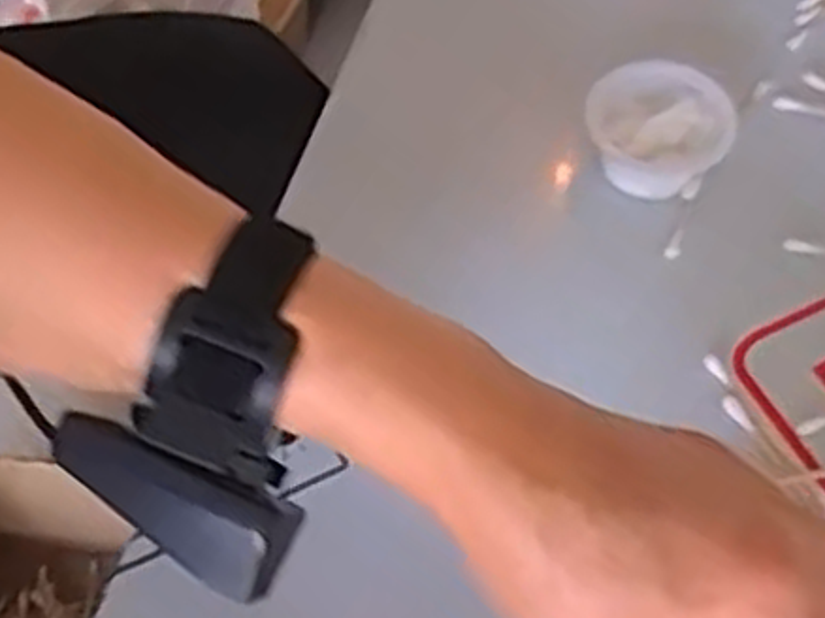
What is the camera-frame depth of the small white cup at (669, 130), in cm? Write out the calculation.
Edges: (584, 124), (738, 124)
Physical size across the line of sight ~ 5.9 cm
Size in the image = 738 - 584 = 154 px
Focal length ~ 1260 px
Depth = focal length * physical size / size in the image = 1260 * 5.9 / 154 = 48.3 cm
